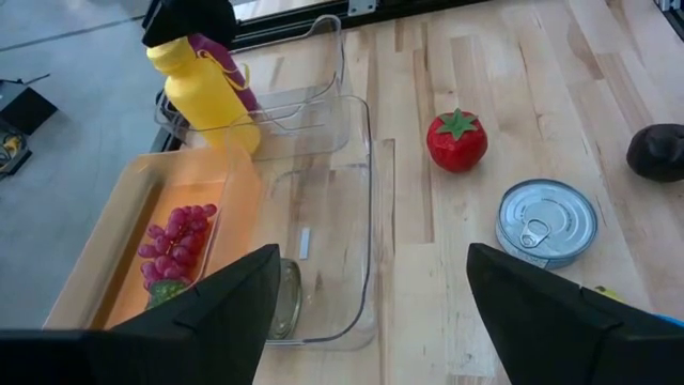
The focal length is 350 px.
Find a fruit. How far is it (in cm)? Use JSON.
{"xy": [456, 137], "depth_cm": 36.8}
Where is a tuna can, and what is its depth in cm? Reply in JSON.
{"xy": [547, 214], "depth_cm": 33.0}
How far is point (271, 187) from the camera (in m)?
0.477
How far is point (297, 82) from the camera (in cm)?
58.6
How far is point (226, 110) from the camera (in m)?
0.440
